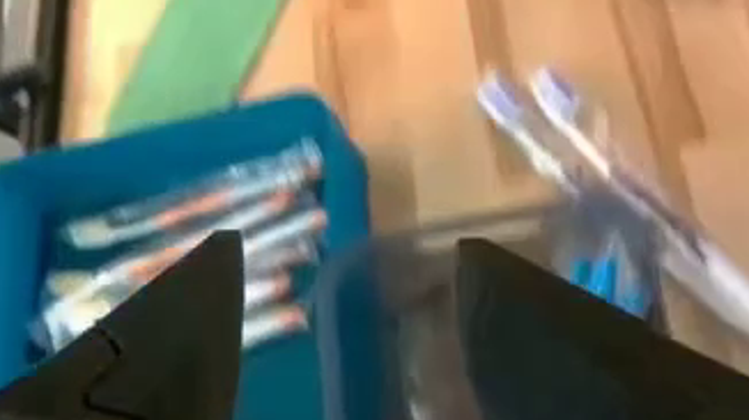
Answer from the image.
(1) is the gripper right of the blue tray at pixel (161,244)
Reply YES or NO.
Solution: YES.
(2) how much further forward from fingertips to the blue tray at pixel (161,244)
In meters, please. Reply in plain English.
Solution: The axial distance from the jaws to the blue tray at pixel (161,244) is 0.314m.
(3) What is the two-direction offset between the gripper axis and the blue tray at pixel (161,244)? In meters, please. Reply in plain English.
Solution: The in-plane displacement from the gripper axis to the blue tray at pixel (161,244) amounts to 0.086m to the left and 0.165m down.
